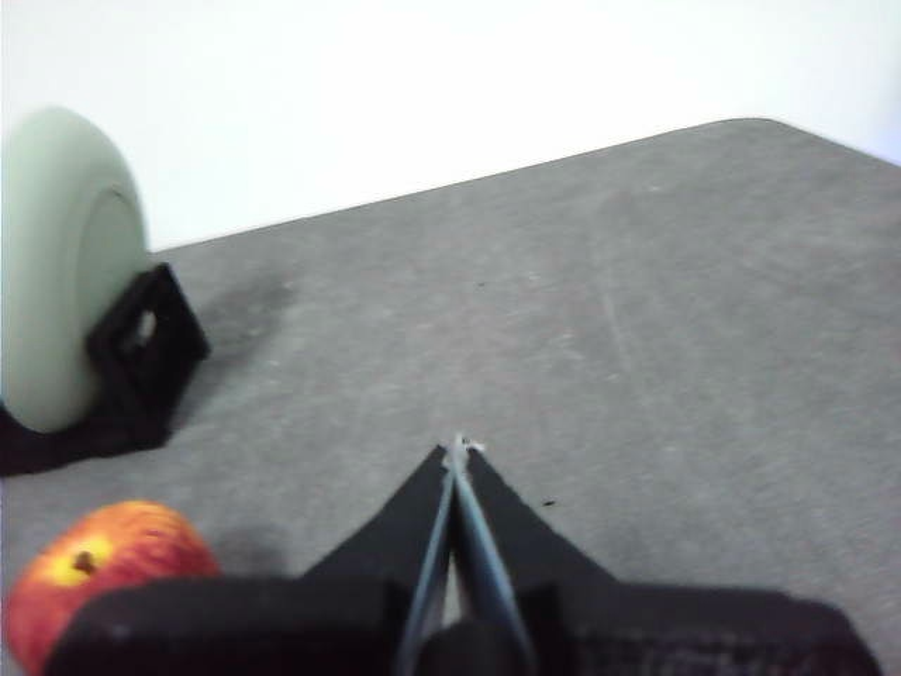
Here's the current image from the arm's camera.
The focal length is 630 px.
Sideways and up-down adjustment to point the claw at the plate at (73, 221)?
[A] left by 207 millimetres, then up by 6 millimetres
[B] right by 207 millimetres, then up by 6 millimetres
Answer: A
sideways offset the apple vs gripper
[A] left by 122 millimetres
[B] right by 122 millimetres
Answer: A
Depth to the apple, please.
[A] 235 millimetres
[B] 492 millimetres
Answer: A
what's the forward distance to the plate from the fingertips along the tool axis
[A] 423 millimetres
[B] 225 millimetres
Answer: B
